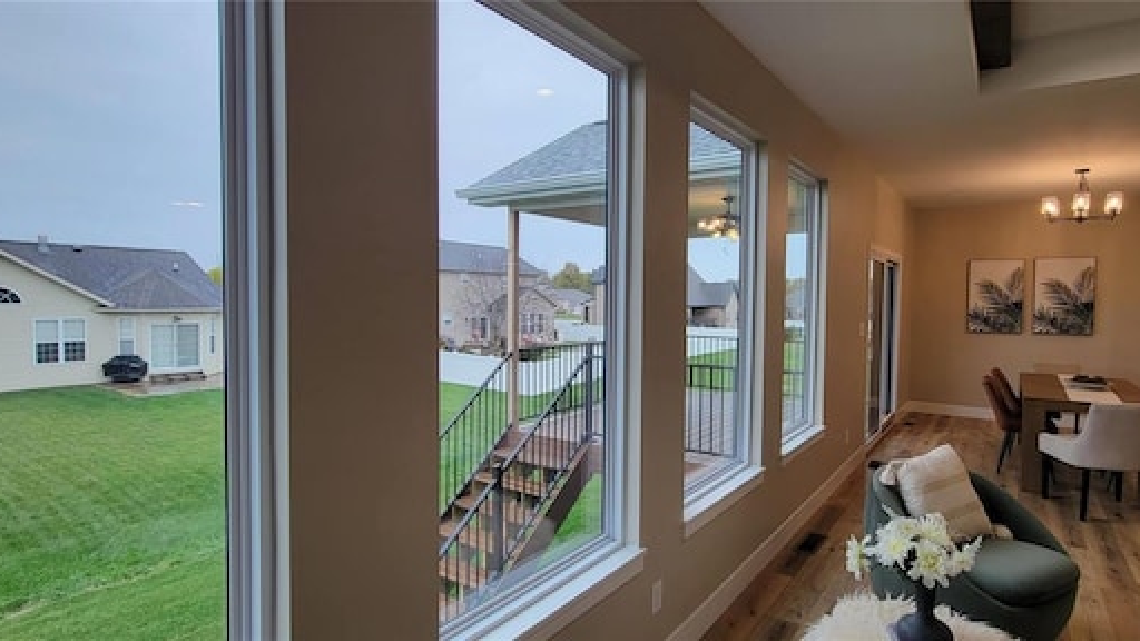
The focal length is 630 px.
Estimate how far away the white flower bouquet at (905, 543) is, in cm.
147.2
